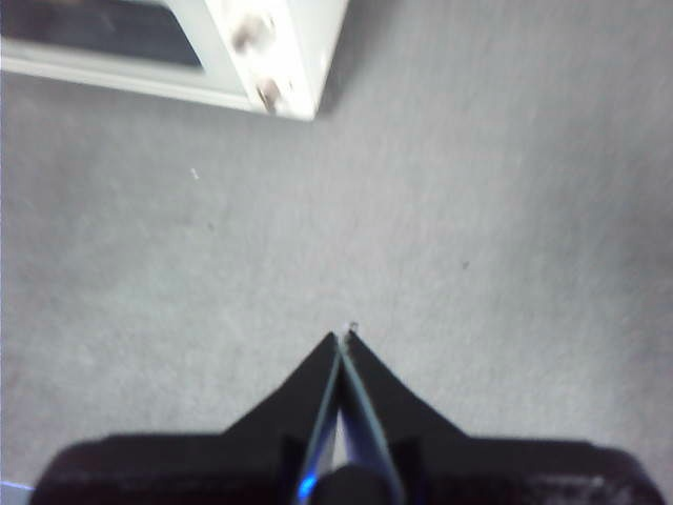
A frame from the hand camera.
Measure pixel (x=280, y=22) to pixel (x=611, y=60), straight line.
Options: 0.55 m | 0.35 m
0.35 m
whether pixel (x=285, y=82) is farther from the viewer than pixel (x=321, y=135)
Options: Yes | No
No
Quick one: depth of pixel (x=280, y=22)?
Options: 0.22 m | 0.34 m
0.34 m
Report the depth value at pixel (x=288, y=120).
Options: 1.05 m | 0.34 m | 0.72 m | 0.49 m
0.49 m
